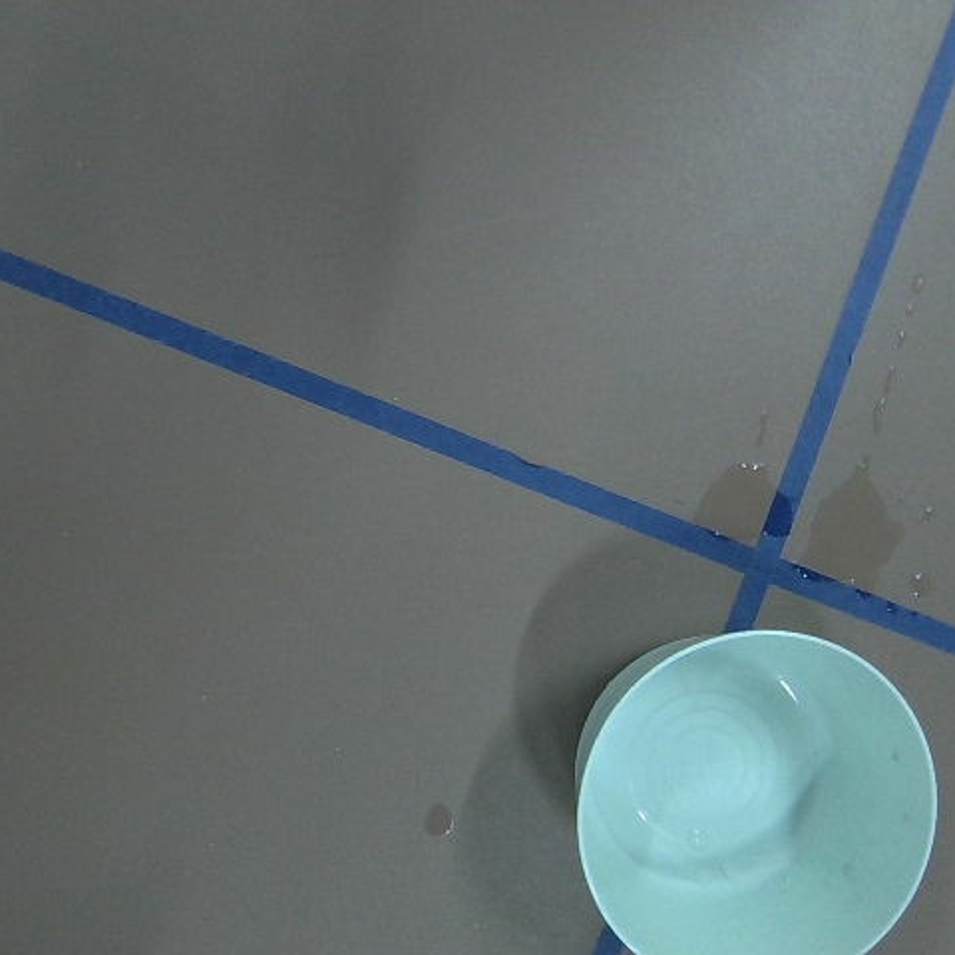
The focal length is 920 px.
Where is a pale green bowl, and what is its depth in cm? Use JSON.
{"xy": [759, 794], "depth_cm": 33.6}
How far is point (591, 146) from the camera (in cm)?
32.9
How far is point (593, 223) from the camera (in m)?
0.33
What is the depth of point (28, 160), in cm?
31.9
